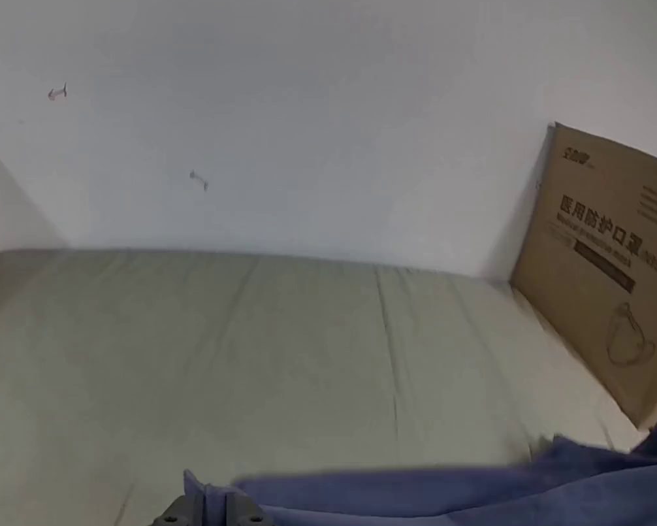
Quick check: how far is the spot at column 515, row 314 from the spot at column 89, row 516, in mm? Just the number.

953

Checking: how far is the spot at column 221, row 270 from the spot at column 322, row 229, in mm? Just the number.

283

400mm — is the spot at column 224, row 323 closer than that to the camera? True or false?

false

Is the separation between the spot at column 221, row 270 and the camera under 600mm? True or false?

false

